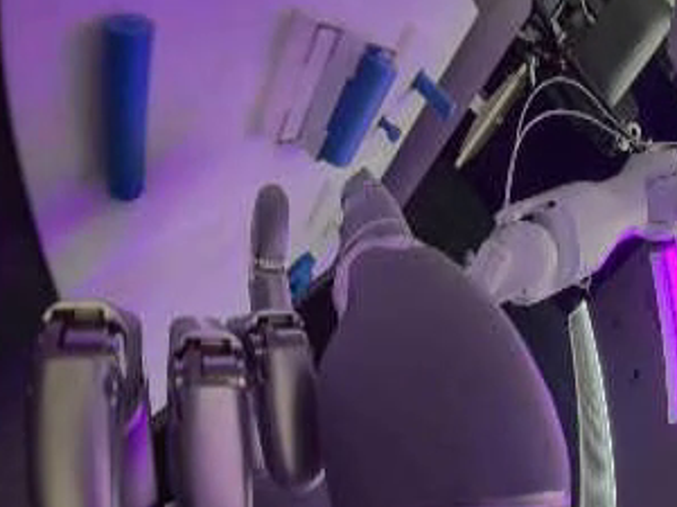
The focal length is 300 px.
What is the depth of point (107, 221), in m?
0.108
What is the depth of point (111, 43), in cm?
6.0
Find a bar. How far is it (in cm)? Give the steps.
Position in the image: (359, 104)
Edges: (329, 163), (385, 50)
Span in pixels = sqrt((385 - 329)^2 + (163 - 50)^2) = 126 px
Real span ≈ 6.2 cm
Depth = focal length * real span / span in pixels = 300 * 6.2 / 126 = 14.8 cm
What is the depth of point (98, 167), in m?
0.090
